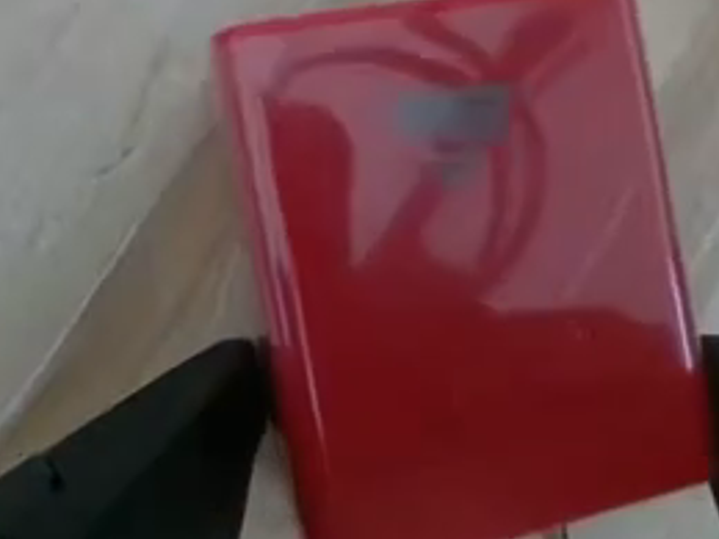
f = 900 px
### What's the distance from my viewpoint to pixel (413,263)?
Roughly 8.9 centimetres

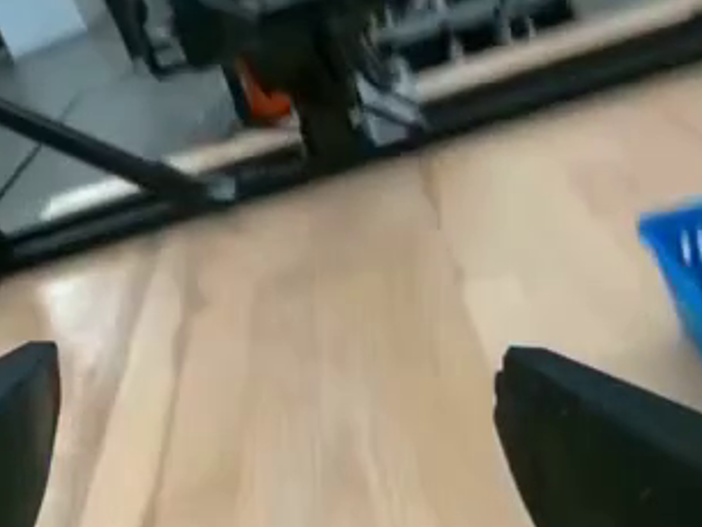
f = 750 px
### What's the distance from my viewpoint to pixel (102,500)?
Roughly 41.1 centimetres

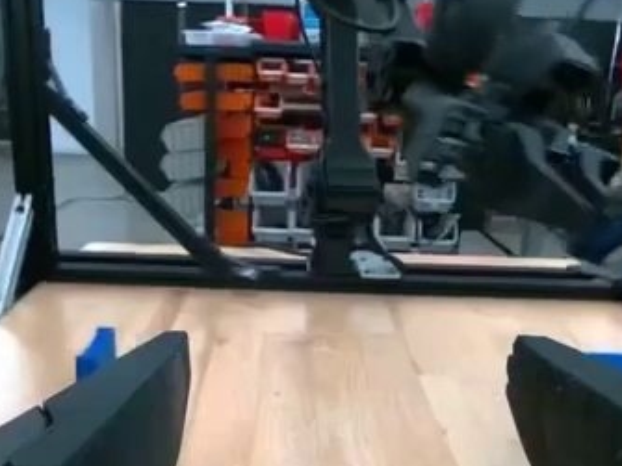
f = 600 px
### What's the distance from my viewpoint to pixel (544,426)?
Roughly 9.2 centimetres

